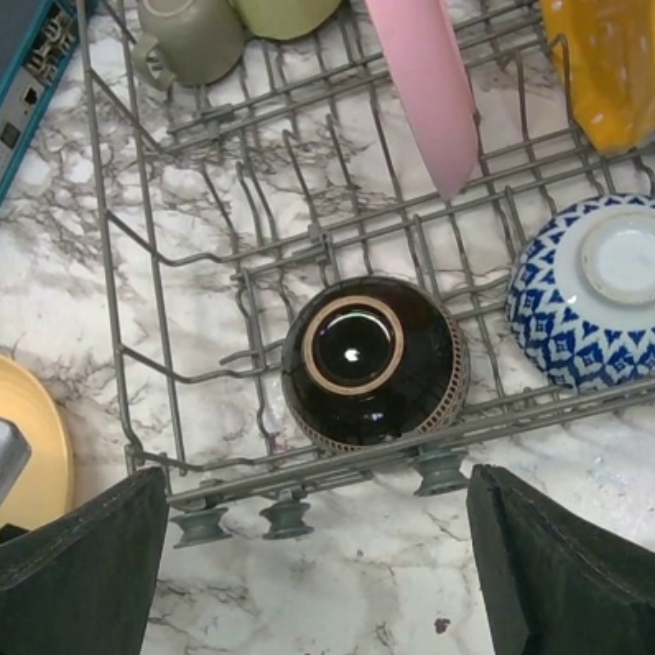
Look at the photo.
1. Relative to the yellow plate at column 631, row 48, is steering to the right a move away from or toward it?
toward
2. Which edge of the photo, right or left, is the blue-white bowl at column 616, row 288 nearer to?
right
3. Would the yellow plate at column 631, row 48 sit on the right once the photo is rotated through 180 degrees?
no
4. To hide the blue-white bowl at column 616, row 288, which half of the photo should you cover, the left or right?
right
